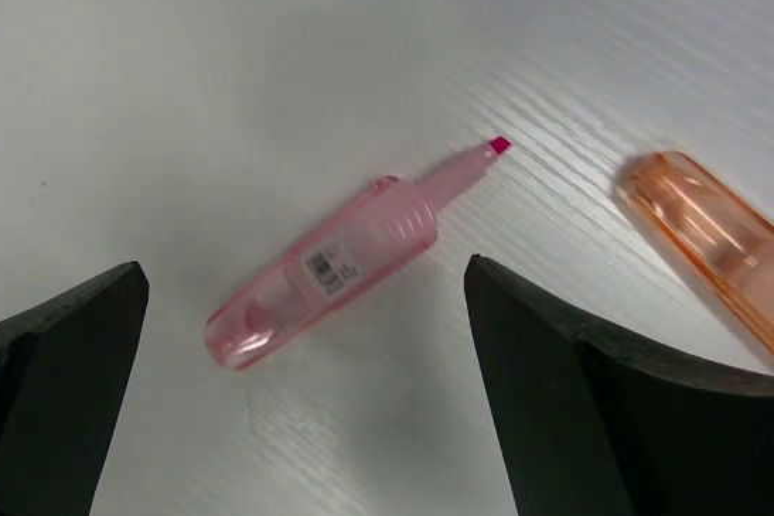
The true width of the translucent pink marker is 26 mm.
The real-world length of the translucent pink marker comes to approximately 123 mm.
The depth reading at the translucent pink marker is 187 mm.
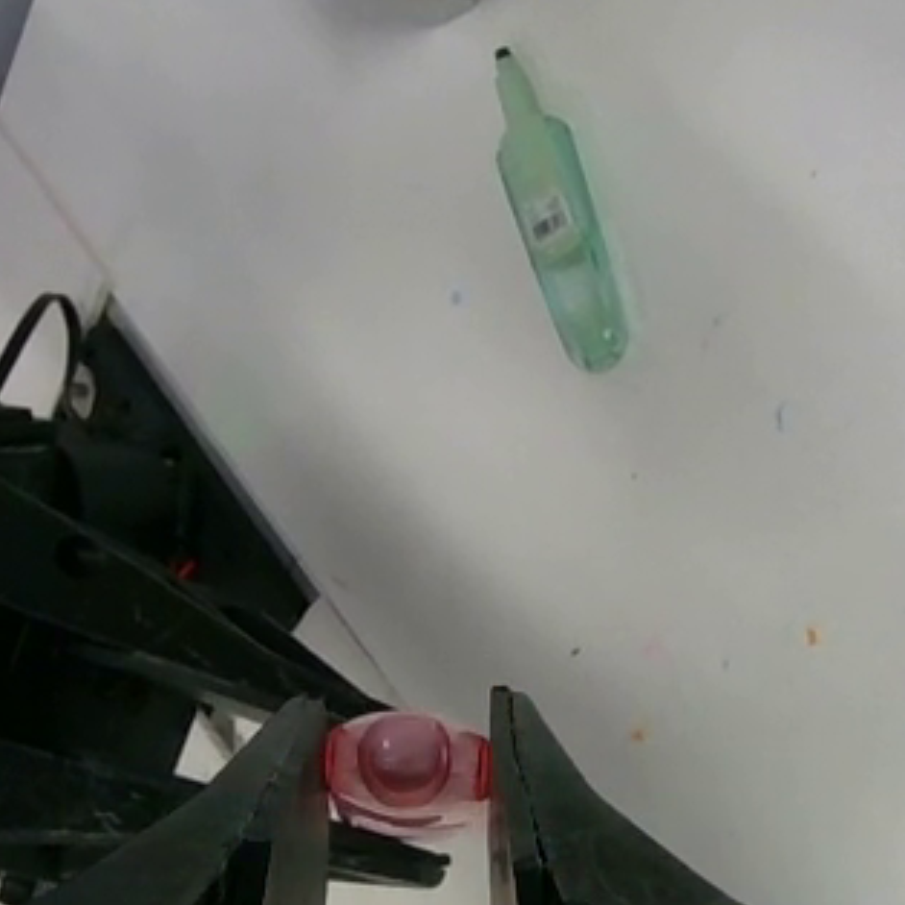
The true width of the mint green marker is 24 mm.
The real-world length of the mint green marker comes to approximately 116 mm.
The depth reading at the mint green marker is 369 mm.
